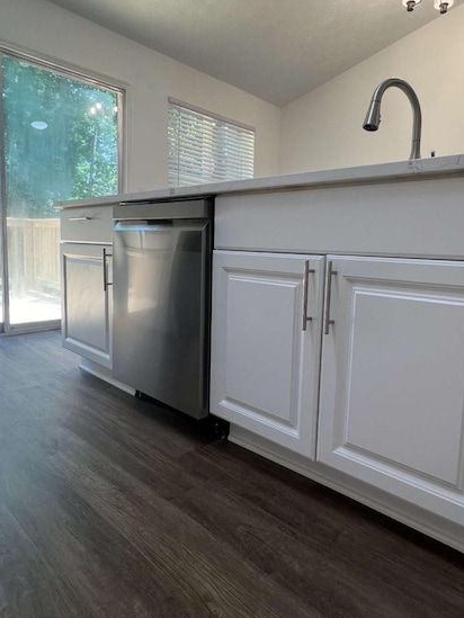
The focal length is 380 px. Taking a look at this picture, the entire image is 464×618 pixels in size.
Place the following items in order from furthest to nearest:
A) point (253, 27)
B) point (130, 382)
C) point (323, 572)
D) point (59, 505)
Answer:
point (253, 27), point (130, 382), point (59, 505), point (323, 572)

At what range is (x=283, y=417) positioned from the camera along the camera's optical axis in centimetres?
113

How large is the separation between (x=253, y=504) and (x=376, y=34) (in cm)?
407

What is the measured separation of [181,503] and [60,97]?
3093 millimetres

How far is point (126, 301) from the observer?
1658 mm

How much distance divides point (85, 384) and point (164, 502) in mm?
1054

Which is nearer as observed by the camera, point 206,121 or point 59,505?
point 59,505

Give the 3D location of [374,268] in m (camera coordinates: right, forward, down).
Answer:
(0.34, 0.86, -0.10)

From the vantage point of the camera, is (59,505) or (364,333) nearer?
(364,333)

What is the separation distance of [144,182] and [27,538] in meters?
3.03

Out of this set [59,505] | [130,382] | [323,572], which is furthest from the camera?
[130,382]

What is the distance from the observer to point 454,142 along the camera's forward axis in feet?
10.4

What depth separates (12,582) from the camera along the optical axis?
0.88 metres

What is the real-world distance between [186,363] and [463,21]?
387cm

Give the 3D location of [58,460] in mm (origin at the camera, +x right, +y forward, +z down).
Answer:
(-535, 1328, 474)

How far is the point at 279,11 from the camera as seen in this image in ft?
9.57

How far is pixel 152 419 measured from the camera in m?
1.63

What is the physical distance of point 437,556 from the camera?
87cm

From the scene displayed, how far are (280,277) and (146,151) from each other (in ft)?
9.31

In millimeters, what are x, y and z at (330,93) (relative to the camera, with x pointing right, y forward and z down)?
(1120, 3994, -2420)

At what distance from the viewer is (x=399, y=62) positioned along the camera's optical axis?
11.2 feet

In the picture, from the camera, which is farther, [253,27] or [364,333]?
[253,27]

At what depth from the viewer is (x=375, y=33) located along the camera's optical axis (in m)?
3.28
